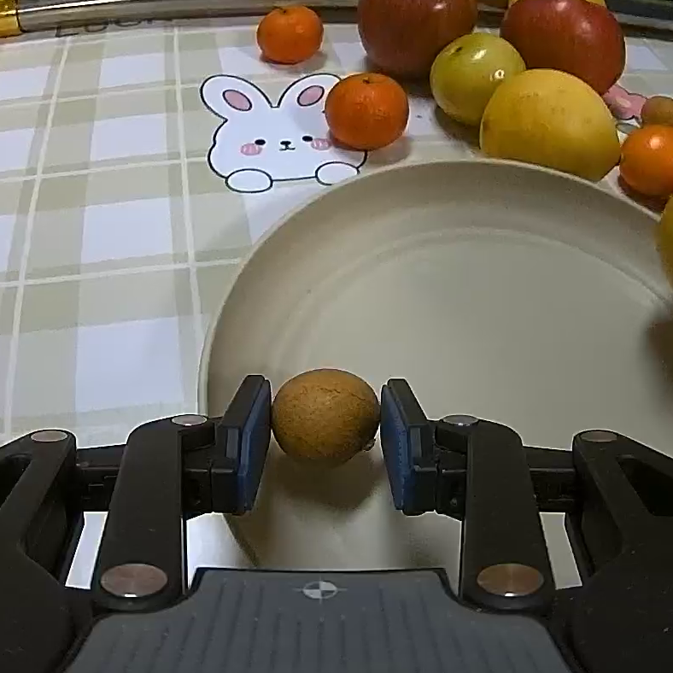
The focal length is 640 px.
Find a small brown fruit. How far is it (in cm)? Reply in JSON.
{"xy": [325, 413], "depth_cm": 14.2}
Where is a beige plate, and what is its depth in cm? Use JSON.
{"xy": [506, 286], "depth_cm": 22.8}
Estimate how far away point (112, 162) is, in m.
0.273
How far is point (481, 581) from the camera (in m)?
0.061
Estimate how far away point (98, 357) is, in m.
0.202
